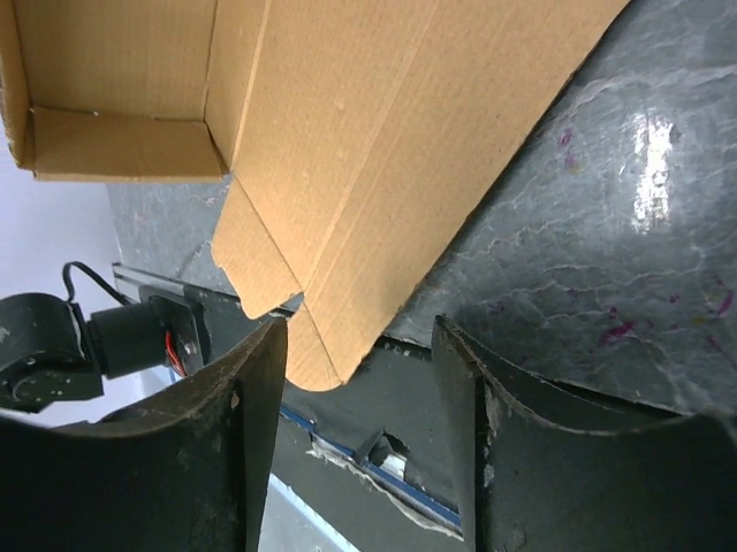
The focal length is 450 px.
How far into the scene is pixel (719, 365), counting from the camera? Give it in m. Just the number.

0.091

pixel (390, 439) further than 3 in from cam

yes

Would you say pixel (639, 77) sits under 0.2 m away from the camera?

yes

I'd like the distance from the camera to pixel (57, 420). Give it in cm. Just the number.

63.7

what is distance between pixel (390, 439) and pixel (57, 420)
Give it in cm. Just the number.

65.3

